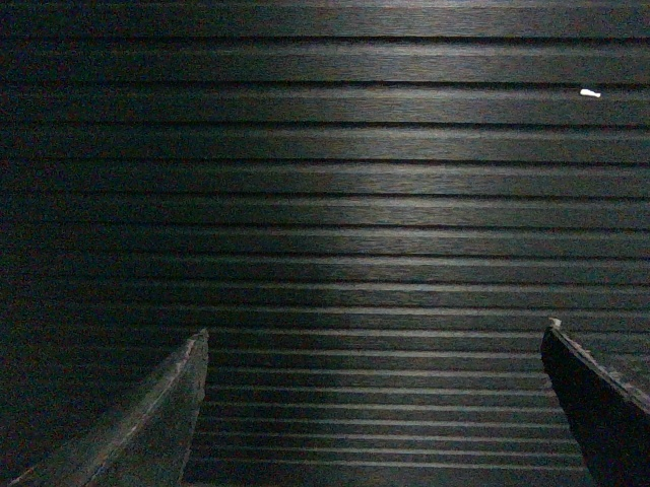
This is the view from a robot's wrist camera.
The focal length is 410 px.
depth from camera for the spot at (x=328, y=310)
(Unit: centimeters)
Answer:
Estimated at 31.7 centimeters.
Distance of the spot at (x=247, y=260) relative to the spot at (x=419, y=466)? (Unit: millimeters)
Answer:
That's roughly 280 millimeters.
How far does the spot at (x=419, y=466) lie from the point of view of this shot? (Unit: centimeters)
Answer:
40.6 centimeters.
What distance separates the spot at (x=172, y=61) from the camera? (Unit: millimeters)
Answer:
About 227 millimeters.
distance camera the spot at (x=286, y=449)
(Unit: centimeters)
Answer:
Somewhere near 39.8 centimeters.
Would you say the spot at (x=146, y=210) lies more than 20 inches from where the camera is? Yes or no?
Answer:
no
